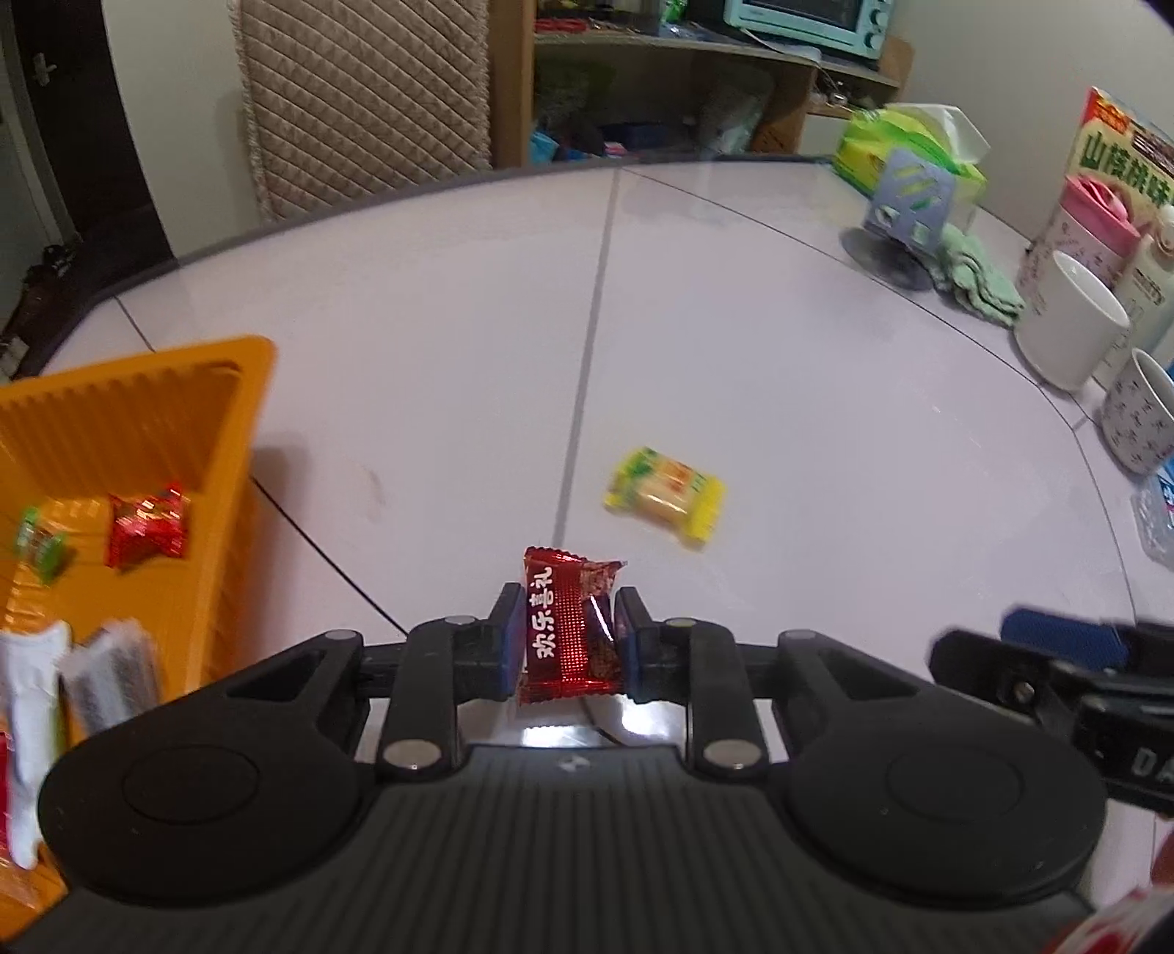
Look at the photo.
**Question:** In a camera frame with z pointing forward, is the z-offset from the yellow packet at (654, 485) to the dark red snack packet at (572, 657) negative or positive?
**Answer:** Negative

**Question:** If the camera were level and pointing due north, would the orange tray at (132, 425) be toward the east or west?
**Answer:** West

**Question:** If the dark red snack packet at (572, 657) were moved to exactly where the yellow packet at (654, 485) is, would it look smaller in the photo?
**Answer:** Yes

